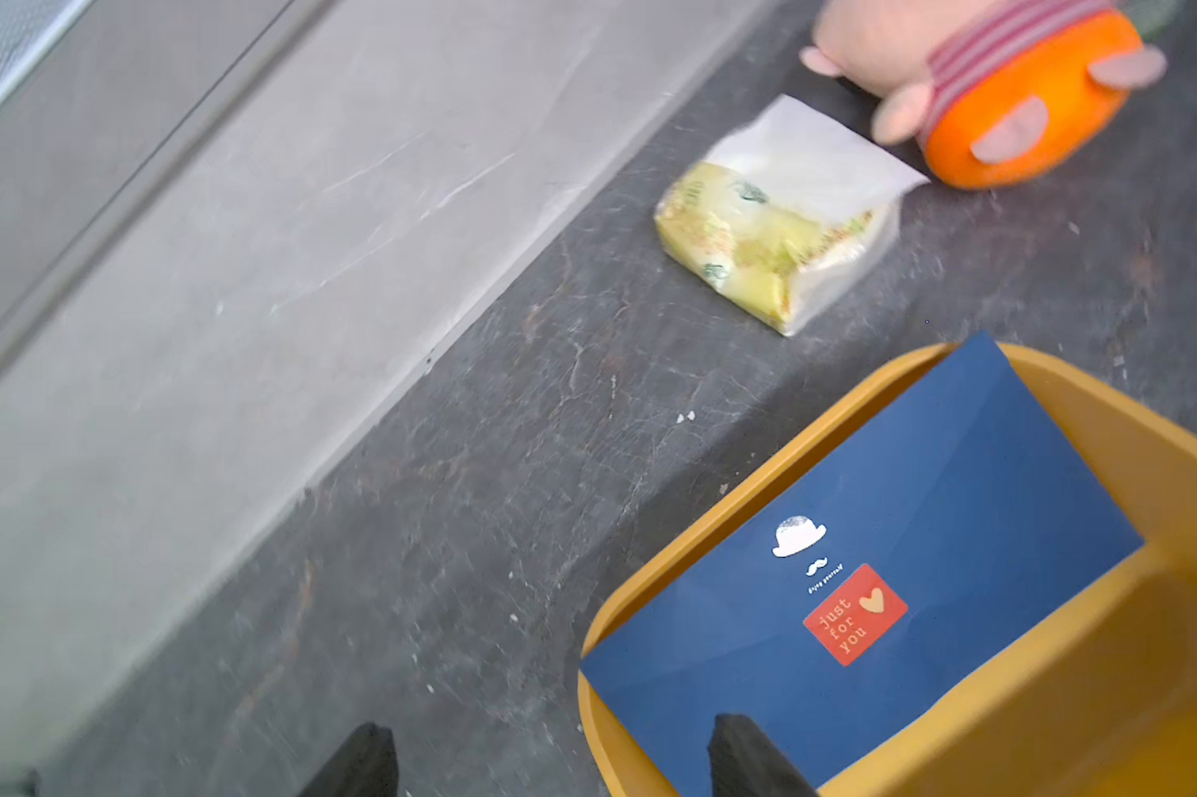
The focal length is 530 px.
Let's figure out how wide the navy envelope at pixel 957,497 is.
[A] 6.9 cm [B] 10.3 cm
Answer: [B] 10.3 cm
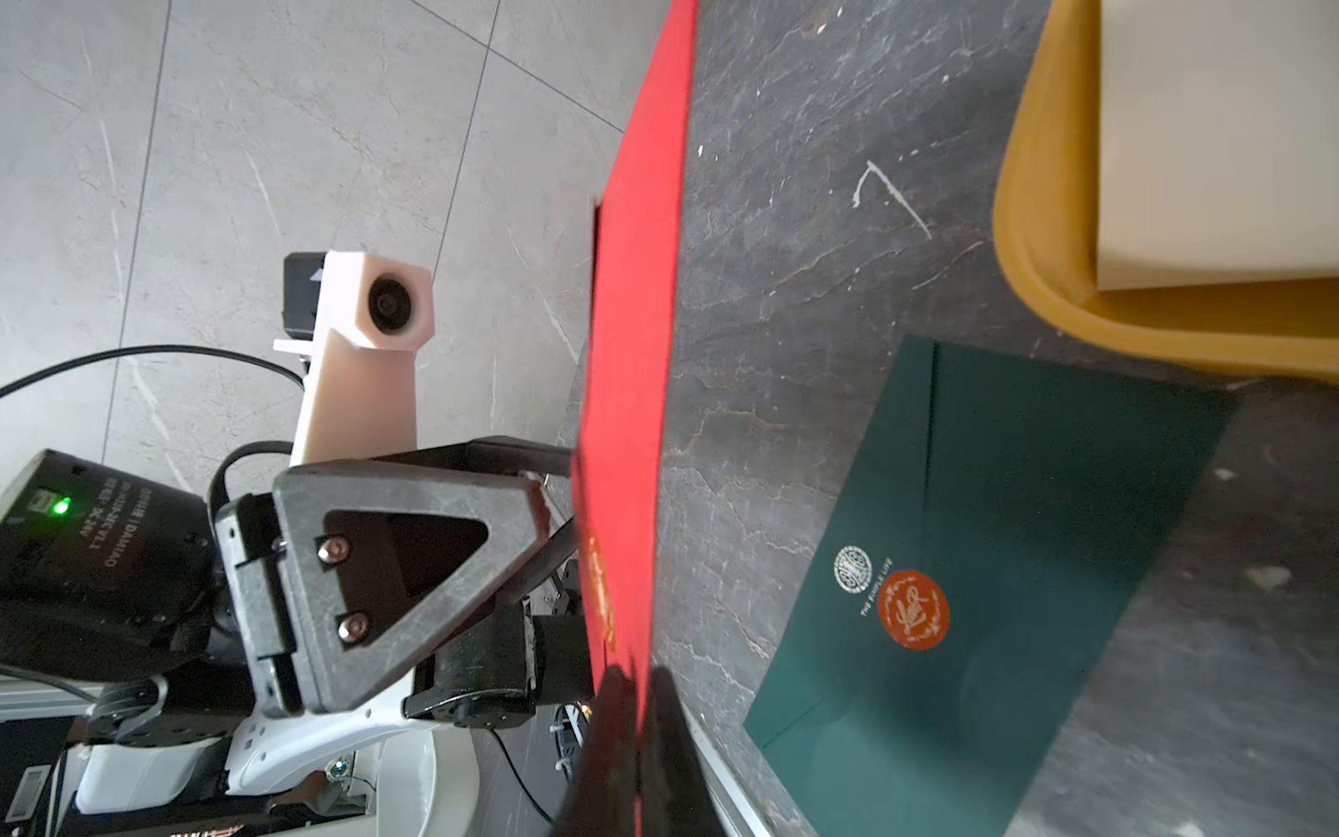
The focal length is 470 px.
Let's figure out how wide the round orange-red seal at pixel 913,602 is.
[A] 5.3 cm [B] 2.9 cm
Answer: [B] 2.9 cm
